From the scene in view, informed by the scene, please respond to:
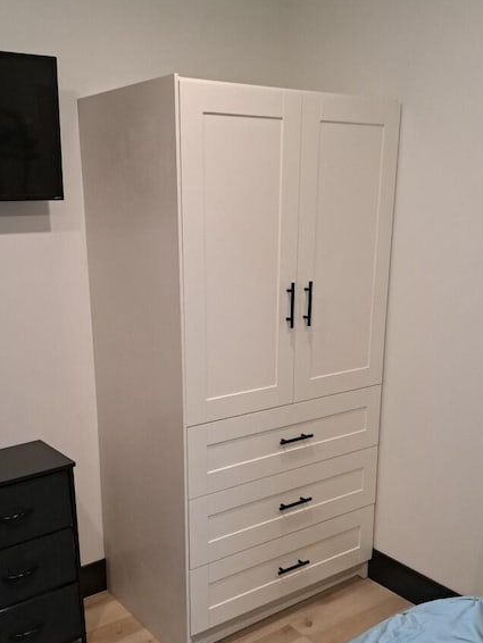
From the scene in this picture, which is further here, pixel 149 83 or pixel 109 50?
pixel 109 50

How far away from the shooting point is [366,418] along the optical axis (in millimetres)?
2779

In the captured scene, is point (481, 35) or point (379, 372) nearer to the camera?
point (481, 35)

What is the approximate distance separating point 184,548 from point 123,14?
76.0 inches

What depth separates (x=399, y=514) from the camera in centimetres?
281

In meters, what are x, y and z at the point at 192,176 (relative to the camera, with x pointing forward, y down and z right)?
(2.10, -0.43, -0.15)

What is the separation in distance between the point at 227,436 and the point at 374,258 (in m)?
0.90

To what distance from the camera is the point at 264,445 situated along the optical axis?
2.44 meters

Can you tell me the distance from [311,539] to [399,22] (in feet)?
6.38

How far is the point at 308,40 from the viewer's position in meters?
2.97

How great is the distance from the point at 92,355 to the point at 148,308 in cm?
51

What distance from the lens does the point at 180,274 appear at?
2.12m

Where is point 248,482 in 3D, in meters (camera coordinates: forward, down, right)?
(2.41, 0.57, 0.02)

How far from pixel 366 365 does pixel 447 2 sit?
4.19 feet

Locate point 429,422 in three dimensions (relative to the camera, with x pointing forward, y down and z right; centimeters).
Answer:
(264, 39, 71)

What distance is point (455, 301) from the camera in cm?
251

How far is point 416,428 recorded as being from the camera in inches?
106

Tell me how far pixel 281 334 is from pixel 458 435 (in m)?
0.77

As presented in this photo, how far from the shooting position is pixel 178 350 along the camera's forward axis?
2.17m

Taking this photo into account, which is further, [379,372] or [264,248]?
[379,372]

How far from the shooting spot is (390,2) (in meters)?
2.61
